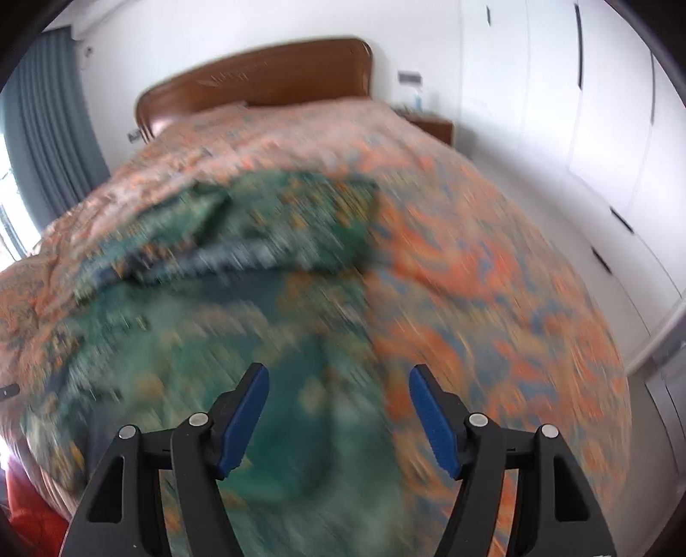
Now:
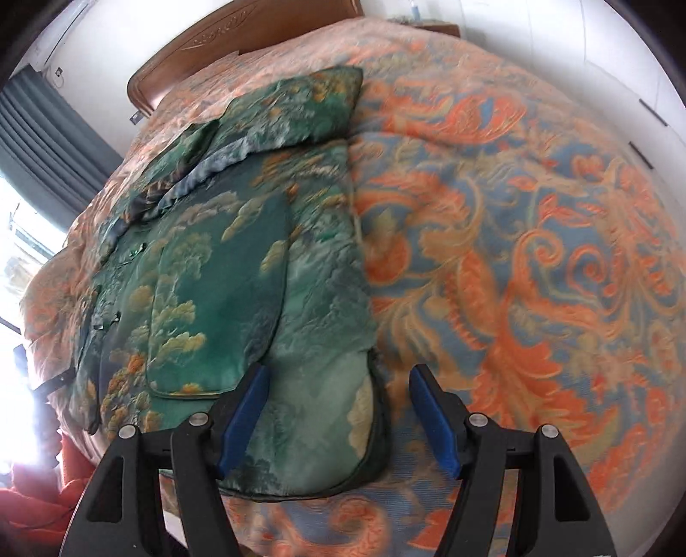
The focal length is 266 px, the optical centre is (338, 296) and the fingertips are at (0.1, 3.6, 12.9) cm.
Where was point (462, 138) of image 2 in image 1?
[461, 292]
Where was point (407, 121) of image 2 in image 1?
[415, 263]
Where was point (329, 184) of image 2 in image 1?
[355, 329]
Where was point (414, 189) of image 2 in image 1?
[421, 344]
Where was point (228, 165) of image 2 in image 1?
[247, 268]
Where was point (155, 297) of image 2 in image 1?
[173, 399]
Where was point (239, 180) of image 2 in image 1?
[260, 291]
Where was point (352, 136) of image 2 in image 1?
[365, 267]
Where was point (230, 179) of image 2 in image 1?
[248, 284]
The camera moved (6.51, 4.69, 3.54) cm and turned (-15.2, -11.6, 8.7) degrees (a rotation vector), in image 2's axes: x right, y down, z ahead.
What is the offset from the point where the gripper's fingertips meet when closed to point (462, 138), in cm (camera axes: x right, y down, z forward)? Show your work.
Same point in image 1: (461, 292)
Lens distortion: too large to triangulate
Estimated depth ≈ 18.5 cm
Right of the camera ≈ 11.0 cm
Down from the camera ≈ -13.9 cm
Offset = (right, down, depth) − fingertips = (11.0, -13.9, 18.5) − (0.1, 3.6, 12.9) = (10.9, -17.5, 5.6) cm
Would closing now pinch that exact spot? no
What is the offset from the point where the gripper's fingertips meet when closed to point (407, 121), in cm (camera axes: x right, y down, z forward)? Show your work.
Same point in image 1: (415, 263)
Lens distortion: too large to triangulate
Estimated depth ≈ 21.5 cm
Right of the camera ≈ 6.8 cm
Down from the camera ≈ -17.3 cm
Offset = (right, down, depth) − fingertips = (6.8, -17.3, 21.5) − (0.1, 3.6, 12.9) = (6.7, -20.9, 8.6) cm
Would closing now pinch that exact spot? no
